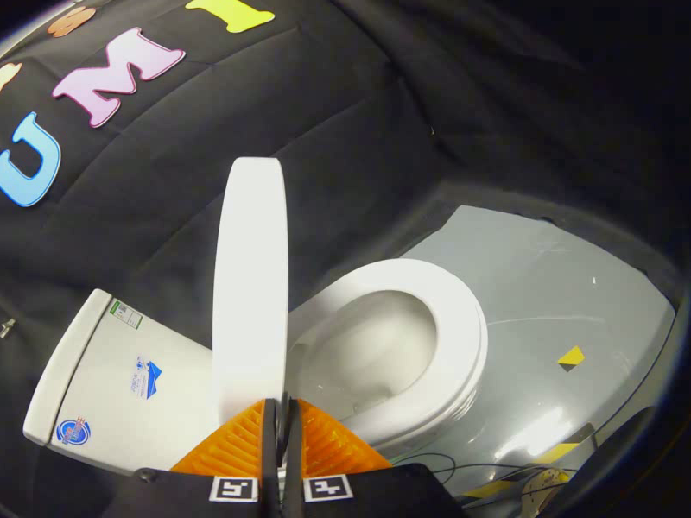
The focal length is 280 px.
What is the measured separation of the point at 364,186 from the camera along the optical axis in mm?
927

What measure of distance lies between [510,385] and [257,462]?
61.0cm

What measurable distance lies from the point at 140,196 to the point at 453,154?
1077 millimetres

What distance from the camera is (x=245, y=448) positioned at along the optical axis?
3.14 inches

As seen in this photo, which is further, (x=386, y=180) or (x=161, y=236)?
(x=386, y=180)

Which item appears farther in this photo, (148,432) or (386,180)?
(386,180)

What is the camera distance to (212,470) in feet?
0.201

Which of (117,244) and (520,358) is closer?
(520,358)

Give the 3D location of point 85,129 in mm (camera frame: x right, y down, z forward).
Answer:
(-722, -498, 485)

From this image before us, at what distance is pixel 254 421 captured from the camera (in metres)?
0.102

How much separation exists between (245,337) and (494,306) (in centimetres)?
70.8

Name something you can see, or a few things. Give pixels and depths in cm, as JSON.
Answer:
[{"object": "raised white toilet lid", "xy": [250, 285], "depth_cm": 12.7}]

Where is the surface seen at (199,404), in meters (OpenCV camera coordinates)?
(-0.234, 0.280, 0.367)

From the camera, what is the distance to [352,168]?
0.881 m

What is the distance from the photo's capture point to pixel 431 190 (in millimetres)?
1028

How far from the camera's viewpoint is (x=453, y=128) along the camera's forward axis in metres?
0.848

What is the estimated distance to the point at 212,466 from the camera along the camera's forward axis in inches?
2.52

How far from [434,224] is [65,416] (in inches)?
46.72
